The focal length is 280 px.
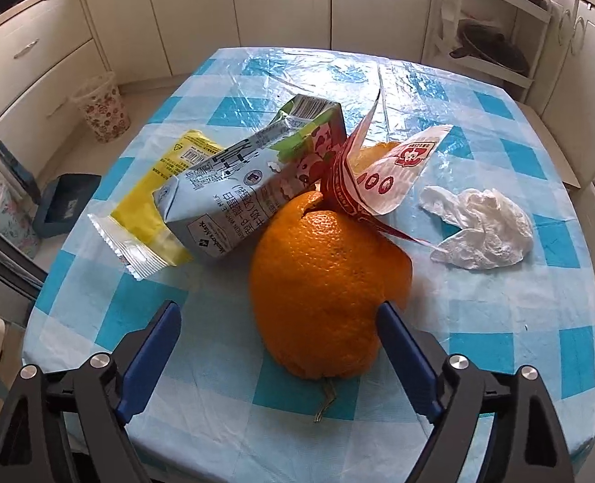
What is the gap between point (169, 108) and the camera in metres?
0.28

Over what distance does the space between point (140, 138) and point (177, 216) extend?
0.17 metres

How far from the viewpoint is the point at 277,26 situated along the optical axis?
0.83m

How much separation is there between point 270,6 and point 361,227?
105.9 centimetres

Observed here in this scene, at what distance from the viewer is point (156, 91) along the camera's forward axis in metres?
1.11

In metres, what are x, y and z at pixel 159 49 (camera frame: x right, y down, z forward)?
(-0.599, -0.849, 0.916)

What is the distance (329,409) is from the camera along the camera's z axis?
12.8 centimetres

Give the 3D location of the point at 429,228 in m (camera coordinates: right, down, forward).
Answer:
(0.096, -0.008, 0.189)

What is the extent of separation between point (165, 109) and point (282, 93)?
13.8cm

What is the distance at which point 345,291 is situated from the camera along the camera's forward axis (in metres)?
0.12

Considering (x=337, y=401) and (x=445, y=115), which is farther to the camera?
(x=445, y=115)

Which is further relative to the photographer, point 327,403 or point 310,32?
point 310,32

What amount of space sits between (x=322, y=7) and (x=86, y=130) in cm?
116.2

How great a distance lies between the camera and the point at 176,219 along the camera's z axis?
137 mm

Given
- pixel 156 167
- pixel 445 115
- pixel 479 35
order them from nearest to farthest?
pixel 156 167
pixel 445 115
pixel 479 35

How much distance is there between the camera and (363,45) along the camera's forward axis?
84.7 cm

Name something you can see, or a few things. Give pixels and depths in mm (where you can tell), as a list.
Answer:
- crushed milk carton (251, 191): 142 mm
- flat yellow wrapper (139, 205): 183 mm
- checked table (520, 319)
- peel (326, 288): 116 mm

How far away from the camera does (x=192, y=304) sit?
160 mm
